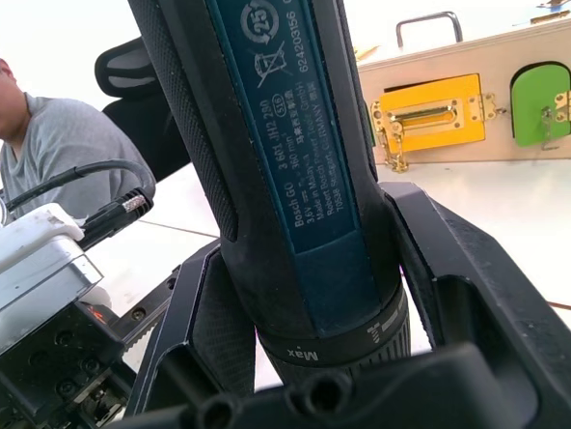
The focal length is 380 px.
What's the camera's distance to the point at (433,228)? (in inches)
Approximately 2.6 inches
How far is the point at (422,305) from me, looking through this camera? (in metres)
Approximately 0.063 metres
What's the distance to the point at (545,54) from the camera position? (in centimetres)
Approximately 30.6 centimetres
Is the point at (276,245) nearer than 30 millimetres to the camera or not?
No
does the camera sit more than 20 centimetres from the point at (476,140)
Yes
